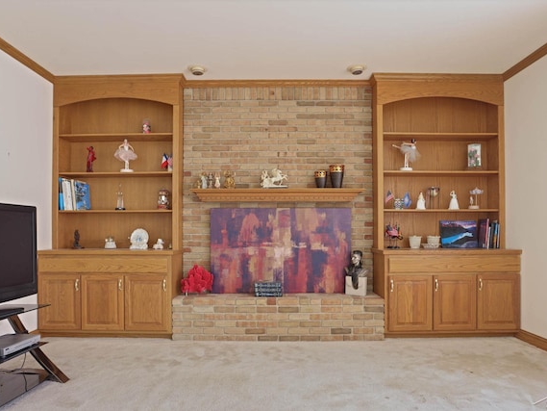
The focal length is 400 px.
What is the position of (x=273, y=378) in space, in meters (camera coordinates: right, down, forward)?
(0.00, 1.25, 2.89)

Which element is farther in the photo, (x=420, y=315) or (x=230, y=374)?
(x=420, y=315)

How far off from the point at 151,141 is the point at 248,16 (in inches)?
80.7

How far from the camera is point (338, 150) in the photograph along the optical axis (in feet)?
14.2

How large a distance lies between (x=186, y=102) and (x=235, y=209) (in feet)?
4.17

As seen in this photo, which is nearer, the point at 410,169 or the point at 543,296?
the point at 543,296

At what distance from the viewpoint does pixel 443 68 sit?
156 inches

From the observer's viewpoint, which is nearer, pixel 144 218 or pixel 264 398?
pixel 264 398

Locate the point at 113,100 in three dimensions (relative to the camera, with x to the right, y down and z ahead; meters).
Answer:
(-1.78, -1.17, 4.51)

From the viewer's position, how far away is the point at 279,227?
4.29 m

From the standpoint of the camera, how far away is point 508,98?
4053 millimetres

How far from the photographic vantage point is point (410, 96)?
412 centimetres

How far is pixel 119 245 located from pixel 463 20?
154 inches

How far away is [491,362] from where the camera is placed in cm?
318

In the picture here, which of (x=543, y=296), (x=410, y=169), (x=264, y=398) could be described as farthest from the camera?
(x=410, y=169)

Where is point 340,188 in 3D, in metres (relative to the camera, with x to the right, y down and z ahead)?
(0.70, -0.18, 4.13)

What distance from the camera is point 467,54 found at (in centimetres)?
363

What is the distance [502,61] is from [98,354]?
4544 millimetres

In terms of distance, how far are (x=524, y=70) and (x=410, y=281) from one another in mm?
2283

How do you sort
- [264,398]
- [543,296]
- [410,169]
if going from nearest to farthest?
1. [264,398]
2. [543,296]
3. [410,169]

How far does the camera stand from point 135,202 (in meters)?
4.46

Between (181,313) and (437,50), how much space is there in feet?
11.1

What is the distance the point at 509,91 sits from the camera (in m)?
4.02
